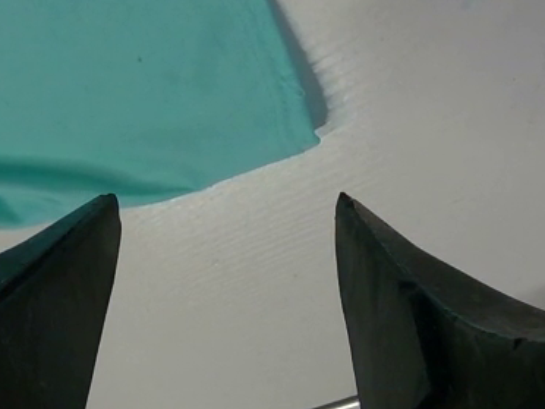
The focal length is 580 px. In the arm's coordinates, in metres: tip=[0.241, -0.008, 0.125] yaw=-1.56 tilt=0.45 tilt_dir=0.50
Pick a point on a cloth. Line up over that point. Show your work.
Cloth: at (22, 22)
Going straight down, the gripper lands at: (296, 61)
Offset right in the image ≈ -0.129 m
Offset up in the image ≈ 0.011 m
Image right, in the arm's axes = (cos(yaw), sin(yaw)) = (cos(-1.56), sin(-1.56)) = (0.011, -1.000)
Image up, in the arm's axes = (-sin(yaw), cos(yaw)) = (1.000, 0.011)
Move = offset right × image right + offset up × image up = -0.129 × (0.011, -1.000) + 0.011 × (1.000, 0.011) = (0.010, 0.129) m
New position = tip + move = (0.241, -0.008) + (0.010, 0.129) = (0.251, 0.121) m
Length of the move = √(0.010² + 0.129²) = 0.129 m
Lined up before the move (within 0.02 m)? 0.129 ≥ 0.02, so no
